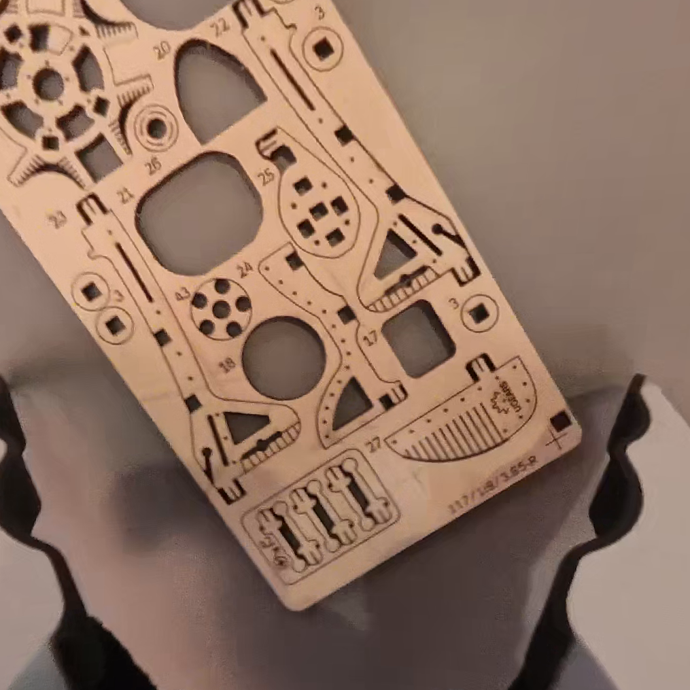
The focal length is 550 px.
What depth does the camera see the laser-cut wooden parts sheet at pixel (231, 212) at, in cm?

13.9

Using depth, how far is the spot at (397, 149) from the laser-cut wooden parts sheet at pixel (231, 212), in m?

0.042

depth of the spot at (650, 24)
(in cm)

14.4

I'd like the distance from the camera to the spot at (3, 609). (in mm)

64

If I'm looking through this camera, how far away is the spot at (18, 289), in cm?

13.7

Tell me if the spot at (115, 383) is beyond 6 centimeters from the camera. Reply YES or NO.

YES

